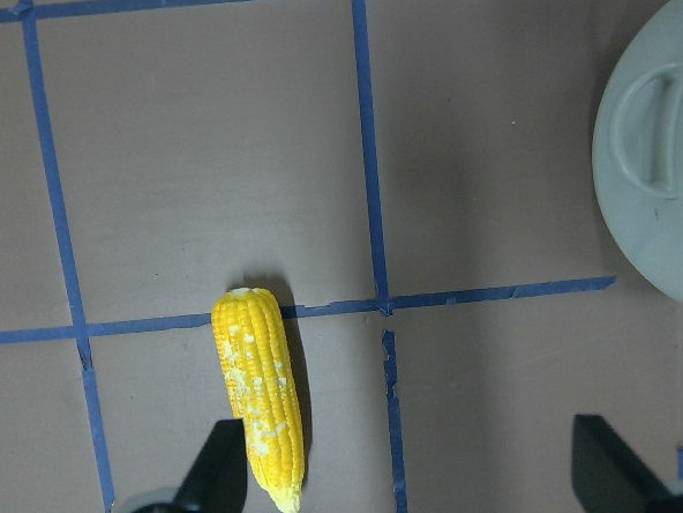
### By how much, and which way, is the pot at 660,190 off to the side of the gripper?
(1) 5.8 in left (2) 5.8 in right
(2) 5.8 in right

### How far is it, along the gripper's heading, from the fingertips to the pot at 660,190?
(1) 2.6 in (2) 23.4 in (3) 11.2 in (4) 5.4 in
(4) 5.4 in

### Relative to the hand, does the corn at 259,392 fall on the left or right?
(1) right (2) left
(2) left

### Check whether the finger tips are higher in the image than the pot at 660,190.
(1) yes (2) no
(2) no

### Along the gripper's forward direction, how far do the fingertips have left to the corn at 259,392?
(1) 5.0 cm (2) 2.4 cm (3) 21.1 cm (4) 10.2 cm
(3) 21.1 cm

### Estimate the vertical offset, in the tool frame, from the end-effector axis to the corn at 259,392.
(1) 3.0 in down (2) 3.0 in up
(1) 3.0 in down

